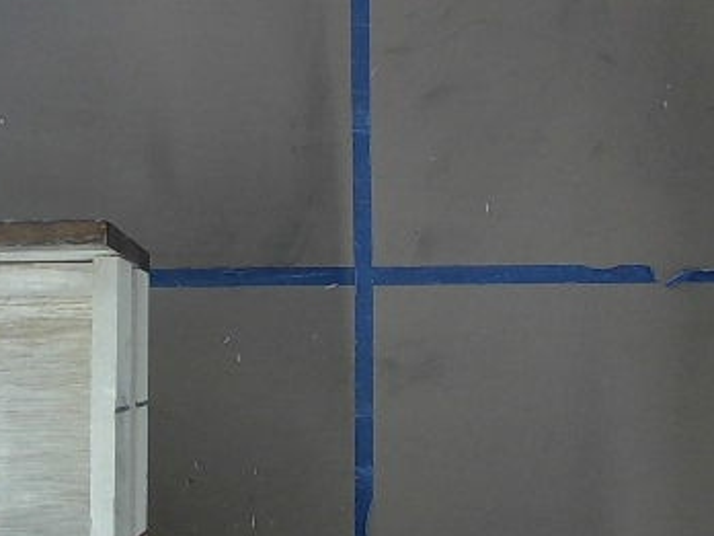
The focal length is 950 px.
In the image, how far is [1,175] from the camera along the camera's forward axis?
494 millimetres

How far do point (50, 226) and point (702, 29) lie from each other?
357mm

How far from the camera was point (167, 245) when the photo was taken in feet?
1.629

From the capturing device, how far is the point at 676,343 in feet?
1.655

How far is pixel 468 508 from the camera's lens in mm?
500

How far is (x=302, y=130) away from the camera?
1.640 ft

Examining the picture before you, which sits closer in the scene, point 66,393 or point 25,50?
point 66,393

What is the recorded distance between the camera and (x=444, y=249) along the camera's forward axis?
1.645ft

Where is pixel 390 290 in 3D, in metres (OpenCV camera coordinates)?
(0.018, 0.012, 0.500)

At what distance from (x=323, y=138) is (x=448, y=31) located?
86 mm

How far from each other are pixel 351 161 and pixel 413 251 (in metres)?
0.057

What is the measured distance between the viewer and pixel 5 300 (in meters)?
0.382

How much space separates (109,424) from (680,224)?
31.9 centimetres

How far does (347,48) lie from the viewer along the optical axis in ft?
1.644

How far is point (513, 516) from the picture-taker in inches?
19.70

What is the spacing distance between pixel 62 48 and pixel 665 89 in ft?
1.038

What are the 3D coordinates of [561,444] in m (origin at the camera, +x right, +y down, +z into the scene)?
(0.106, 0.092, 0.502)

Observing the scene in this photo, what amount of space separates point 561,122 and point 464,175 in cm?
5.7

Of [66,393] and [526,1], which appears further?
[526,1]

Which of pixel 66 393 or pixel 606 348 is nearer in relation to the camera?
pixel 66 393

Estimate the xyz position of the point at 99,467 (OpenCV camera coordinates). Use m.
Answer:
(-0.090, 0.070, 0.329)
